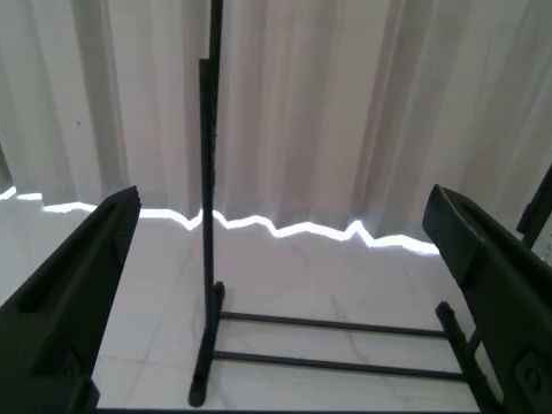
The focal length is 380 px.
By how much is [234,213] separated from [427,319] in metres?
0.769

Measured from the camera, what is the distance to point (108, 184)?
1.392 meters

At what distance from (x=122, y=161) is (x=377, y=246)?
1.008 metres

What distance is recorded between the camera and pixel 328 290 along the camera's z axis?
1.273 meters

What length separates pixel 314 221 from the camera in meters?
1.495

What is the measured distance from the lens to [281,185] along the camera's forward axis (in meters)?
1.368

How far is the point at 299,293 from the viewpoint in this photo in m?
1.244

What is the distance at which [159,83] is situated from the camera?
3.780 ft

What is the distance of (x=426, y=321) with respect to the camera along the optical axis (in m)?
1.201

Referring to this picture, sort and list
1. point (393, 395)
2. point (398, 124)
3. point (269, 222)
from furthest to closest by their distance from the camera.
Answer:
1. point (269, 222)
2. point (398, 124)
3. point (393, 395)

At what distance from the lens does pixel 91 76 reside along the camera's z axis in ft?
3.854

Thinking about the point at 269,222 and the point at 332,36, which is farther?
the point at 269,222

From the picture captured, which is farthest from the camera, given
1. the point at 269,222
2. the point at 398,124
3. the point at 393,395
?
the point at 269,222

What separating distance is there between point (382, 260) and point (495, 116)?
1.947ft

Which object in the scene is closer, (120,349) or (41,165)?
(120,349)

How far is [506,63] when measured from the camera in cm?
109.0

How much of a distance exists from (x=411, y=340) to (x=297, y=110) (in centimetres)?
78.0

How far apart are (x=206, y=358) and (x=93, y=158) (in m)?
0.822

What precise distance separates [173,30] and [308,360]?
3.313ft

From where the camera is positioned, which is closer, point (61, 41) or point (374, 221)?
point (61, 41)

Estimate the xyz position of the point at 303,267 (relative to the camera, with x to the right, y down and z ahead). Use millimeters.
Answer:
(93, 216, 1351)

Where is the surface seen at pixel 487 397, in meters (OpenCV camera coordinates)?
(0.527, 0.478, 0.969)

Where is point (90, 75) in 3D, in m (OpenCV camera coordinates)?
(-0.599, -0.425, 1.171)
